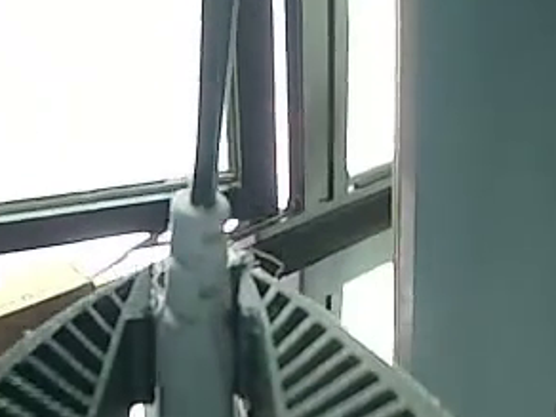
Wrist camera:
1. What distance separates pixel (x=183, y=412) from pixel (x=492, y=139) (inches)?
About 18.3 inches, straight-line.
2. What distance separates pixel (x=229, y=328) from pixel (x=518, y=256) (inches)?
About 19.8 inches, straight-line.
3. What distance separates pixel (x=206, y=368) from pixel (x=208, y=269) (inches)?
About 0.6 inches, straight-line.
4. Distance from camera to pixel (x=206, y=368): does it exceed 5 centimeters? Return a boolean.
True
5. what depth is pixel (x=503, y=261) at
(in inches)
23.6 inches from the camera.
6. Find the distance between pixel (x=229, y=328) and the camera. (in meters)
It's about 0.122 meters away.
